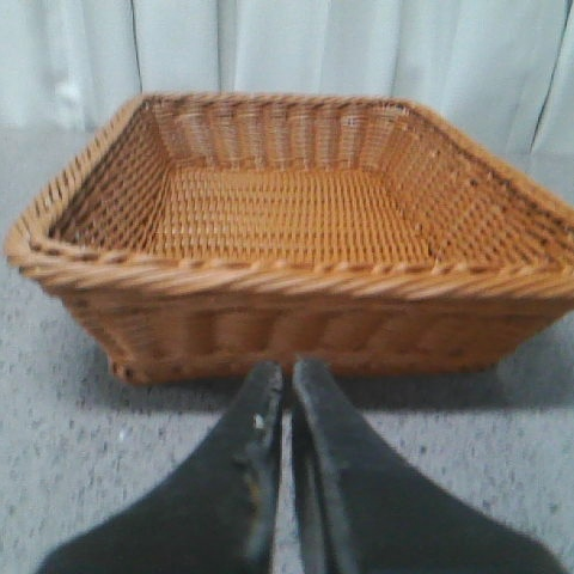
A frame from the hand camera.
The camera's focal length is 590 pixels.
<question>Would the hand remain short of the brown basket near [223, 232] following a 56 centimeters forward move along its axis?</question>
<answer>nope</answer>
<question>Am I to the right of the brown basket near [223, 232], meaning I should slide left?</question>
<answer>yep</answer>
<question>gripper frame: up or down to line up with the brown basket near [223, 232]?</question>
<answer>down</answer>
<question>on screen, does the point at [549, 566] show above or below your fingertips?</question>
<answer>below</answer>
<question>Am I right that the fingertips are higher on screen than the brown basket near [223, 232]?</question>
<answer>nope</answer>
